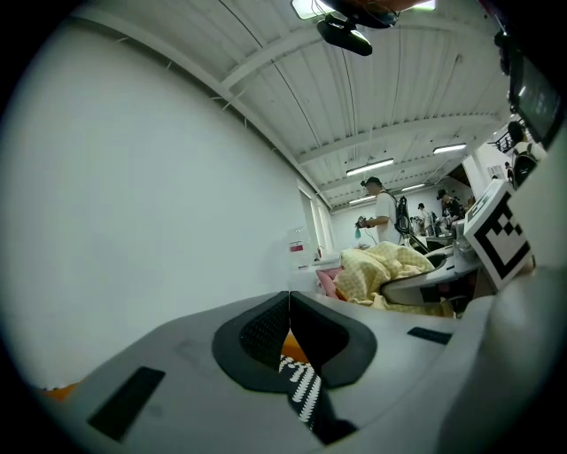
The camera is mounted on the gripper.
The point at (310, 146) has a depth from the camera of 7.2 feet.
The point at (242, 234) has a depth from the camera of 3.4 feet.
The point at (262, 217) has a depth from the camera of 4.4 feet.
